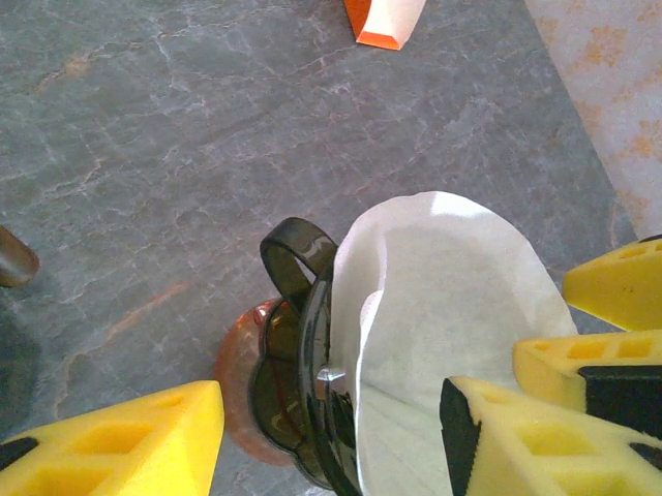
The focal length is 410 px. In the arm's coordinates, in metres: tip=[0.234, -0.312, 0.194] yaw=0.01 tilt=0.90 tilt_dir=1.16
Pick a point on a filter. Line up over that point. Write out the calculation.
Filter: at (445, 300)
Where the gripper would land: (305, 398)
Offset right in the image ≈ 0.064 m
Offset up in the image ≈ 0.034 m
Image right, in the arm's axes = (cos(yaw), sin(yaw)) = (cos(0.01), sin(0.01)) = (1.000, 0.010)
Image up, in the arm's axes = (-sin(yaw), cos(yaw)) = (-0.010, 1.000)
Move = offset right · image right + offset up · image up = 0.064 · (1.000, 0.010) + 0.034 · (-0.010, 1.000) = (0.064, 0.035) m
New position = tip + move = (0.234, -0.312) + (0.064, 0.035) = (0.298, -0.277) m
Length of the move = √(0.064² + 0.035²) = 0.073 m
Already lined up (within 0.02 m)? 0.073 ≥ 0.02, so no
